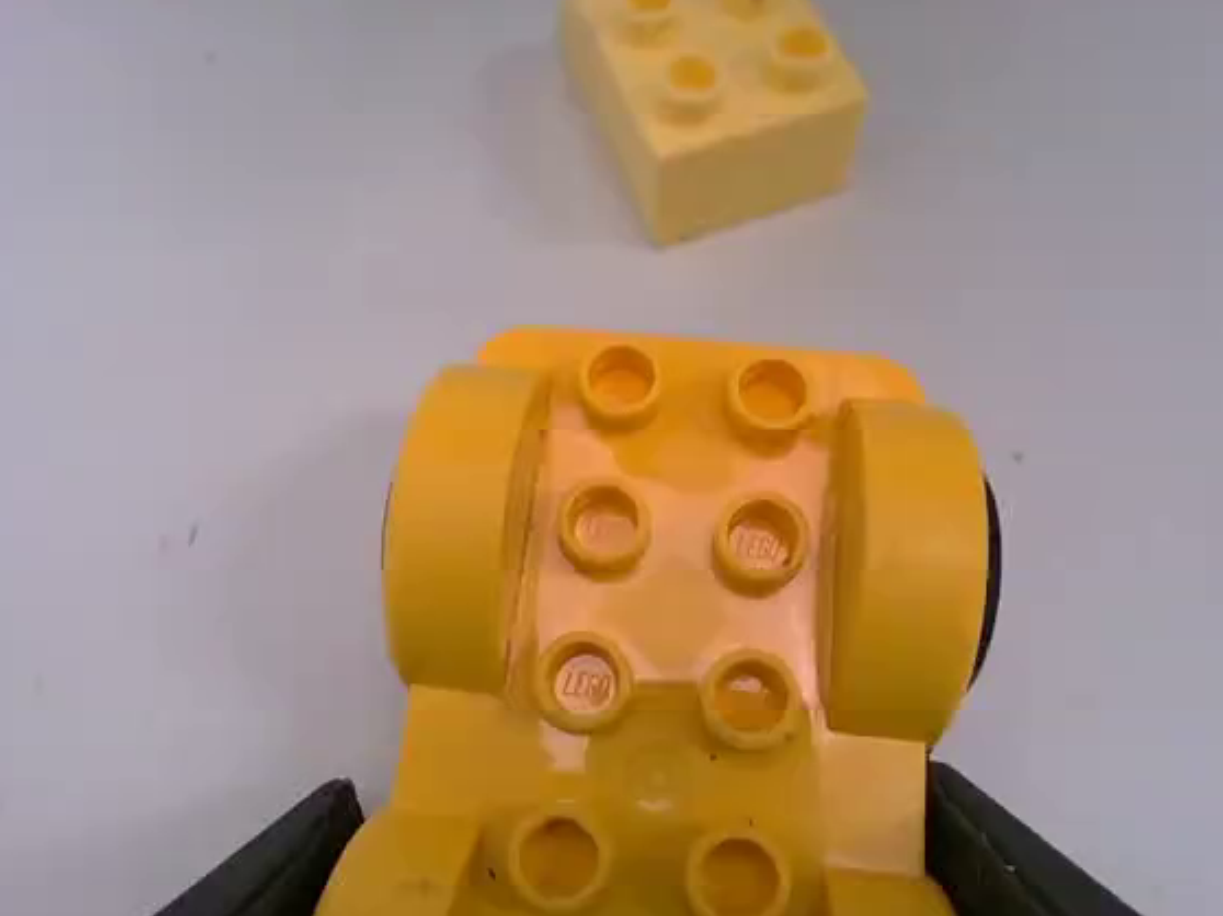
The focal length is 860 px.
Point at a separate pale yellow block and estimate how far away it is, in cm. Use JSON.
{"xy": [715, 112], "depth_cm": 11.5}
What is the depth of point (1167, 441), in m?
0.118
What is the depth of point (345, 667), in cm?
10.8
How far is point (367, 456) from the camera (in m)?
0.119
